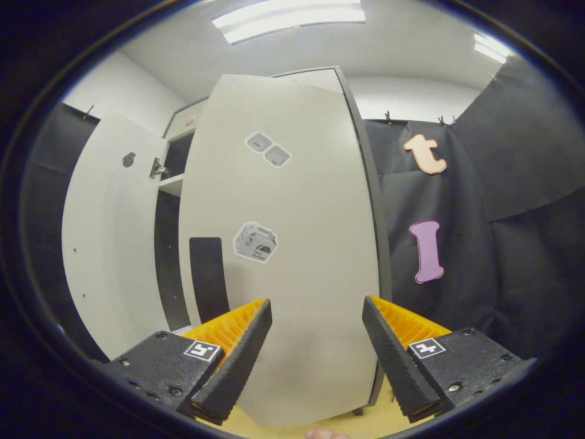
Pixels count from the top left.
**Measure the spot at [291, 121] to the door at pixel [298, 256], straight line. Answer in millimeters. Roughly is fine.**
My estimate is 246 mm.

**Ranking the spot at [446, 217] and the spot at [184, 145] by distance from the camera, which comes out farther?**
I'd go with the spot at [446, 217].

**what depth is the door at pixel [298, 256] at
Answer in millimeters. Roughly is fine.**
Roughly 252 mm.

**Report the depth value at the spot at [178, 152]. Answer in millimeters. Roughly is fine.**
The spot at [178, 152] sits about 489 mm away.

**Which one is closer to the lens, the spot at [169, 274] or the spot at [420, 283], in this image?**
It's the spot at [169, 274].

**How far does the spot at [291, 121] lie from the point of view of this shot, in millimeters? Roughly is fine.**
293 mm, roughly.

